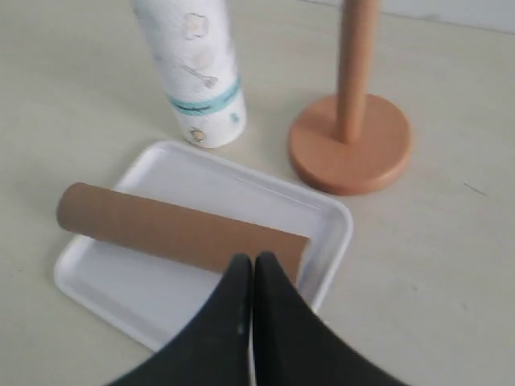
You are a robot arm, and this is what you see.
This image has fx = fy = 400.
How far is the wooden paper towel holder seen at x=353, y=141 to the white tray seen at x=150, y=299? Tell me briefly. ~25.6 centimeters
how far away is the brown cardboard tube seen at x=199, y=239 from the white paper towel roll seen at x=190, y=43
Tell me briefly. roughly 17.1 centimeters
